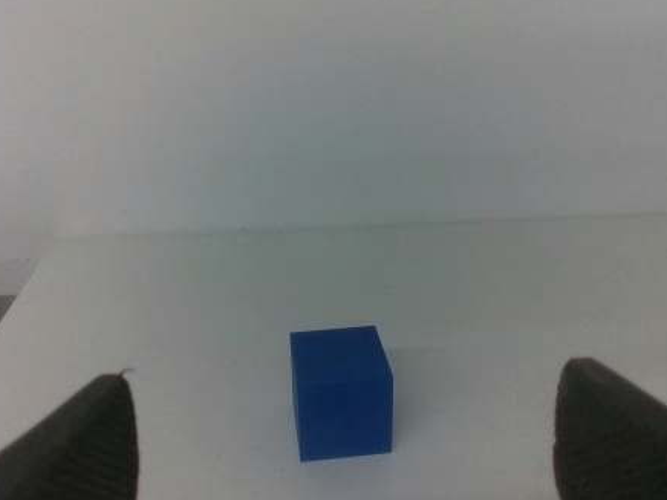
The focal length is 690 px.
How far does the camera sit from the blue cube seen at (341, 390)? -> Roughly 0.354 m.
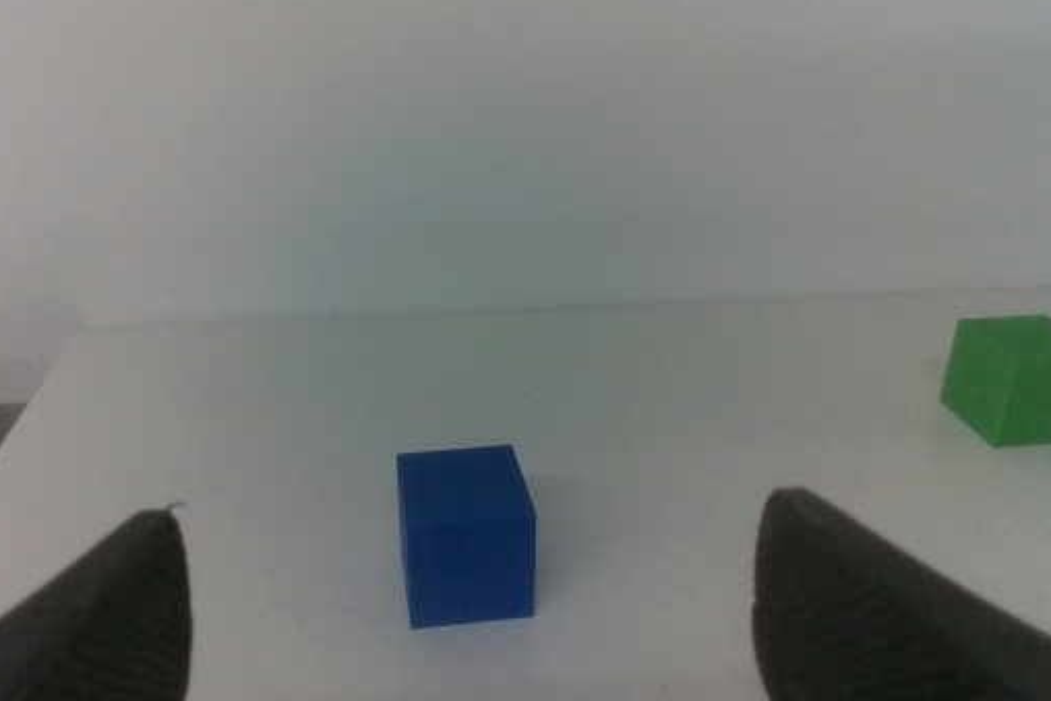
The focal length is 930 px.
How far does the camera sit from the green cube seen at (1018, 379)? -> Roughly 0.459 m.
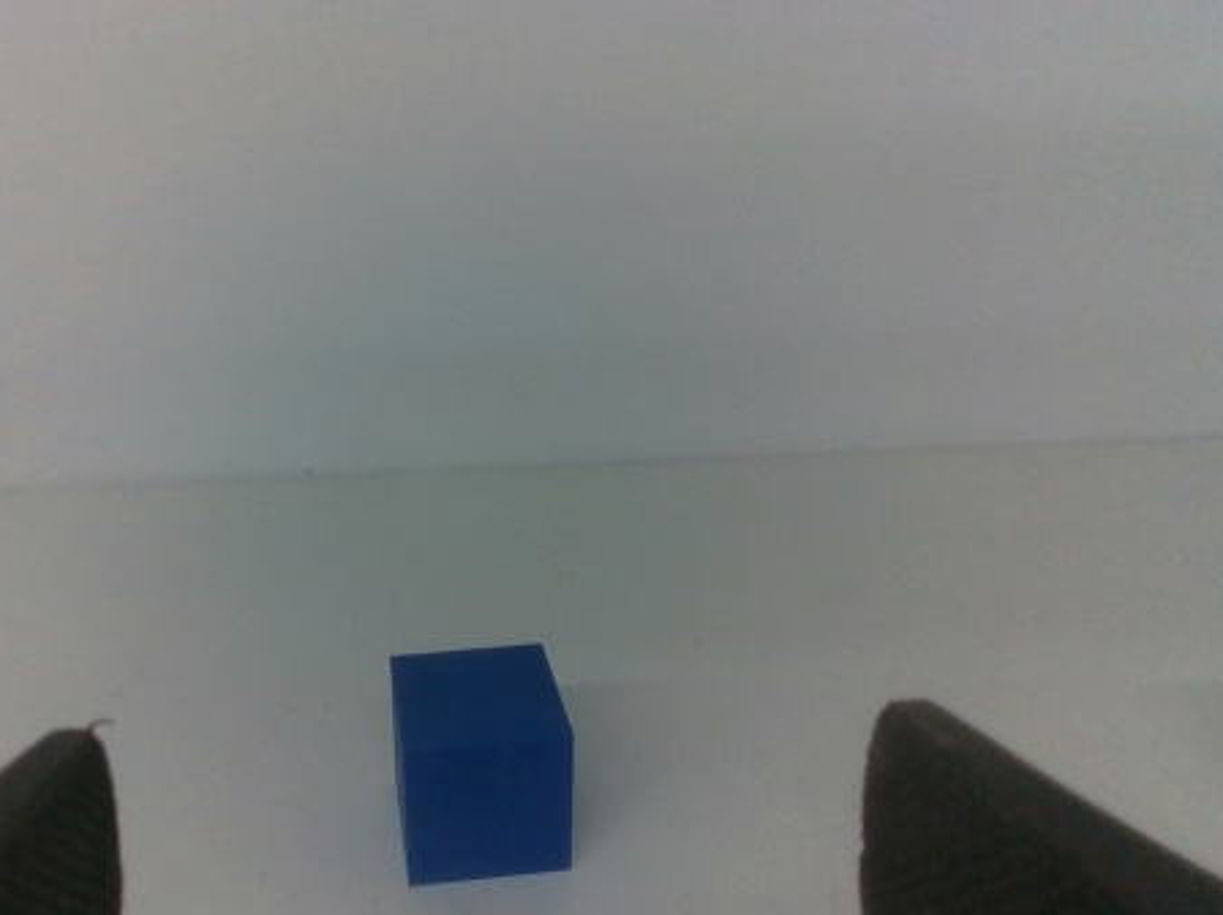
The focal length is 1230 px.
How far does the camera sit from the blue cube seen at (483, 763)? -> Roughly 0.355 m.
